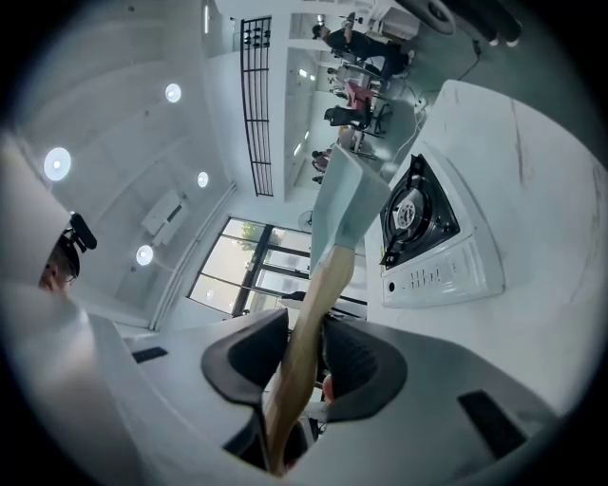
Input: Is the black burner @ <416, 214> nearer to the camera than the handle @ <313, 312>, or the other way round?
(a) the black burner
(b) the handle
Output: b
Input: Check which of the spot at <423, 210> and the spot at <292, 251> is farther from the camera.
(a) the spot at <423, 210>
(b) the spot at <292, 251>
Output: b
Input: How much distance separates the camera from the spot at <222, 126>?
(a) 3.62 m
(b) 6.31 m
Output: a
Input: what is distance between the black burner @ <416, 214> and the spot at <200, 186>
(a) 5.81 m
(b) 3.86 m
Output: a
